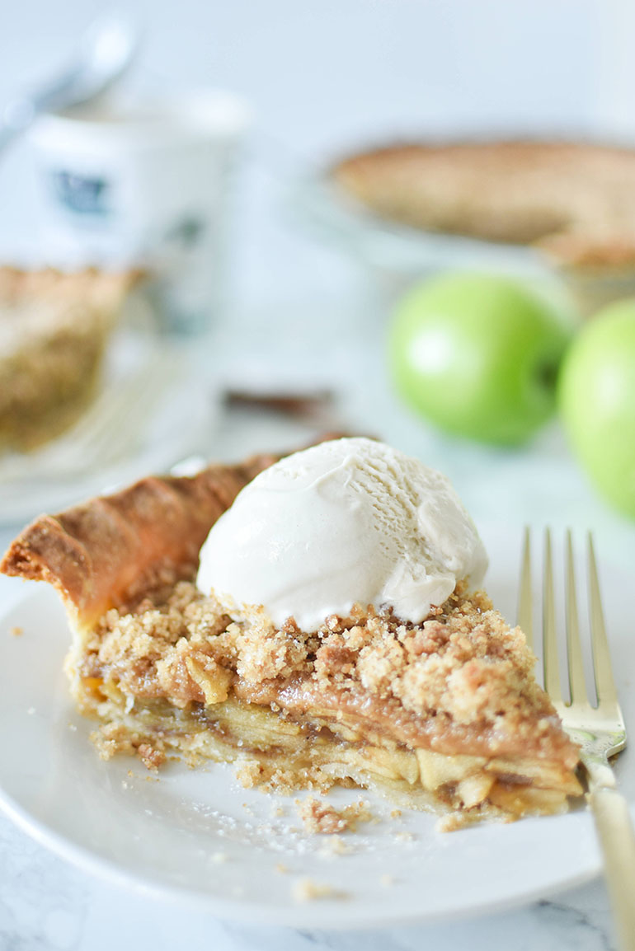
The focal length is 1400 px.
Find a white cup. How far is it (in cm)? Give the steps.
Location: (146, 195)
Edges: (94, 105), (214, 315)
Size in pixels = sqrt((214 - 94)**2 + (315 - 105)**2) = 242 px
True size ~ 9.1 cm
Distance from the camera = focal length * true size / size in pixels = 1400 * 9.1 / 242 = 52.6 cm
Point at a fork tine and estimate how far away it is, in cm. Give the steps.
Location: (573, 634)
Edges: (567, 529), (579, 702)
Size in pixels = sqrt((579 - 567)**2 + (702 - 529)**2) = 173 px
True size ~ 4.0 cm
Distance from the camera = focal length * true size / size in pixels = 1400 * 4.0 / 173 = 32.4 cm
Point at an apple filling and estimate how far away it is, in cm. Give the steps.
Location: (331, 704)
Edges: (72, 662), (574, 749)
Size in pixels = sqrt((574 - 72)**2 + (749 - 662)**2) = 509 px
True size ~ 11.1 cm
Distance from the camera = focal length * true size / size in pixels = 1400 * 11.1 / 509 = 30.5 cm
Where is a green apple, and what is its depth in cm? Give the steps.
Location: (478, 355)
Edges: (394, 313), (554, 393)
Size in pixels = sqrt((554 - 394)**2 + (393 - 313)**2) = 179 px
True size ~ 6.0 cm
Distance from the camera = focal length * true size / size in pixels = 1400 * 6.0 / 179 = 46.9 cm
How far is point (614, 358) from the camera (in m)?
0.418
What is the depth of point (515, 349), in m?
0.464
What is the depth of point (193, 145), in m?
0.523
